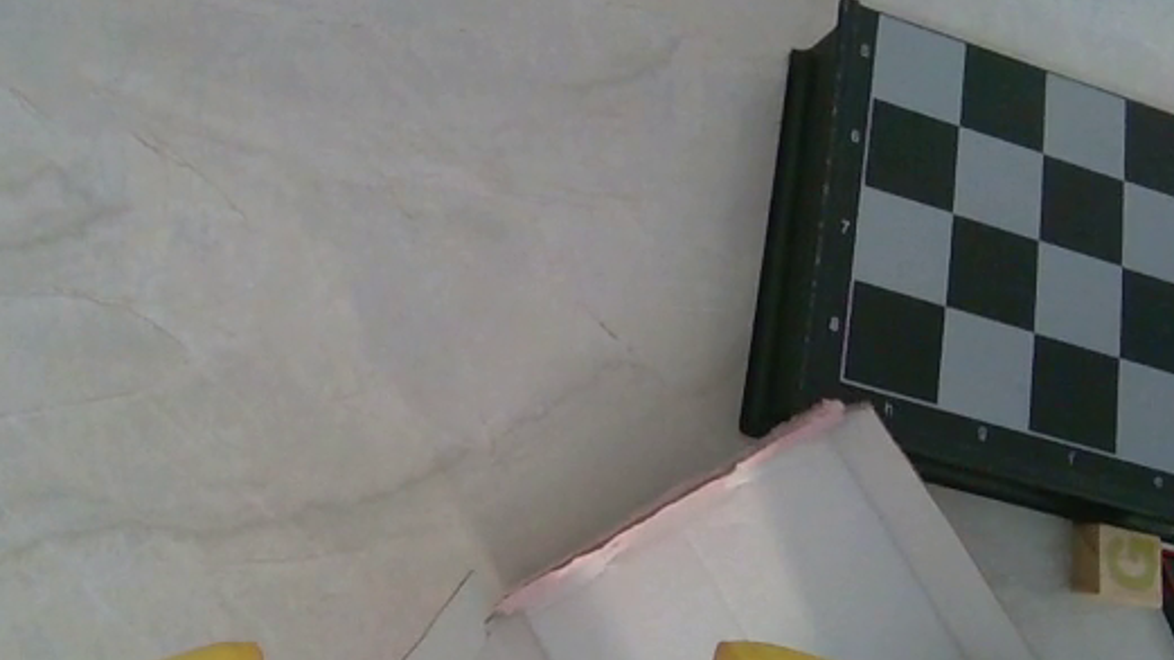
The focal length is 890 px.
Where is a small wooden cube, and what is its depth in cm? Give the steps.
Pixel: (1121, 557)
Opposite edges: (1112, 601), (1122, 528)
Span in the image = √((1122 − 1112)² + (601 − 528)²) = 74 px
Physical span ≈ 3.1 cm
Depth = focal length × physical span ÷ span in the image = 890 × 3.1 ÷ 74 = 37.3 cm
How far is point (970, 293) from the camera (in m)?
0.341
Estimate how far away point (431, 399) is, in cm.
33.1
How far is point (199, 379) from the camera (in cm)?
31.6
